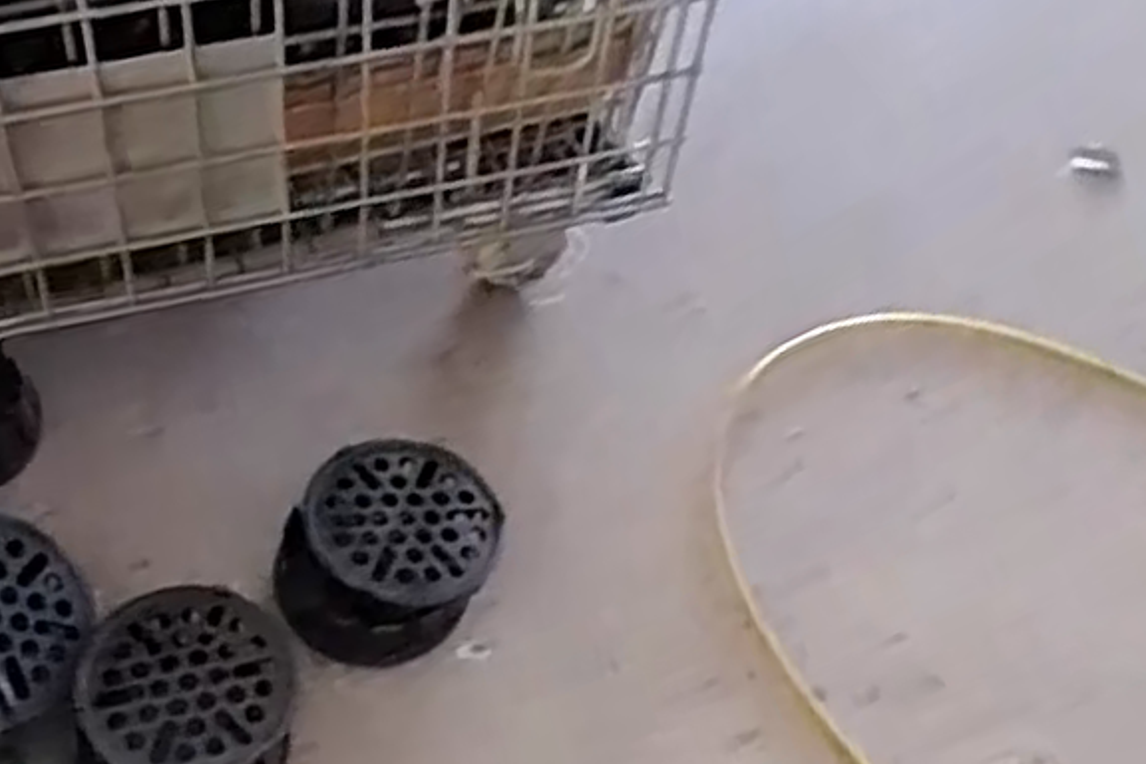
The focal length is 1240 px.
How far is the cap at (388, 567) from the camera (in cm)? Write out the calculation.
Opposite edges: (277, 552), (500, 552)
Actual span ≈ 15.4 cm
Span in pixels = 500 - 277 = 223 px
Distance = focal length · actual span / span in pixels = 1240 · 15.4 / 223 = 85.6 cm
